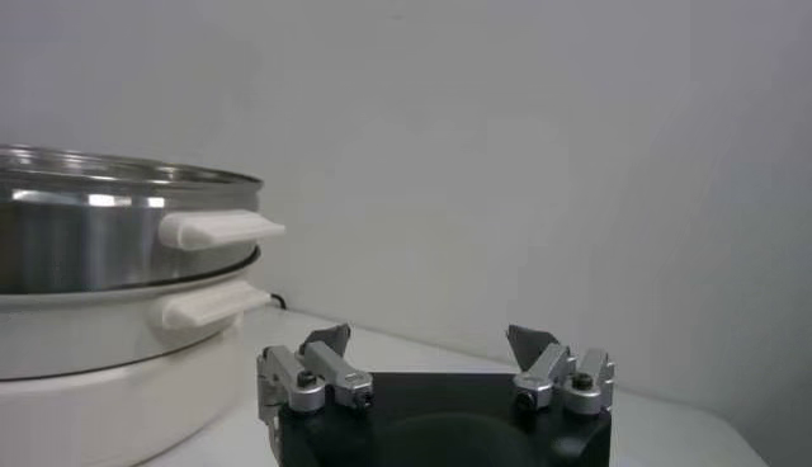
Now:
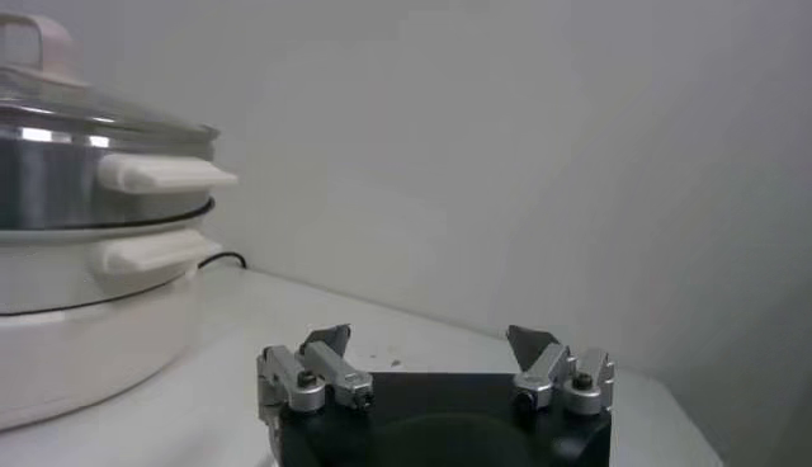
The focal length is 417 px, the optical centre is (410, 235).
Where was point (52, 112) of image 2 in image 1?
[114, 178]
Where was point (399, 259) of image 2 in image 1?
[438, 294]
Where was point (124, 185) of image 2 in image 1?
[183, 243]
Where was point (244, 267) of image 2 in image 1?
[283, 307]
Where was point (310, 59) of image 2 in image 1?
[342, 102]
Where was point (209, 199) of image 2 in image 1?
[255, 248]
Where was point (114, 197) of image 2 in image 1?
[172, 254]
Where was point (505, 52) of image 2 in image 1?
[536, 83]
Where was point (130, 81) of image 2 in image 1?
[173, 134]
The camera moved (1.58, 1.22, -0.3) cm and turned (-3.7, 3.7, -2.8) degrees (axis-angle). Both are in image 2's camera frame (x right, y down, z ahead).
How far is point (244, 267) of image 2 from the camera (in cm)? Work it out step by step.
Match in image 1: (283, 307)
Lens distortion: small
Corrected for the turn = (283, 307) rotated by (3.7, -3.7, 2.8) degrees = (251, 274)
Parallax in x = 251 - 244 = 7 px, too small to triangulate
Depth ≈ 67.3 cm
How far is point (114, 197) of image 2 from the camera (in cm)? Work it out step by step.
Match in image 1: (172, 254)
Lens distortion: small
Corrected for the turn = (172, 254) rotated by (3.7, -3.7, 2.8) degrees = (135, 214)
Parallax in x = 135 - 114 = 21 px
Pixels from centre = 135 - 410 = -275 px
Depth = (focal length · move right - pixels from centre · move ahead) / parallax = (417 · 1.58 - (-275) · (-0.3)) / 21 = (658.86 - 82.5) / 21 = 576.36 / 21 = 27.4 cm
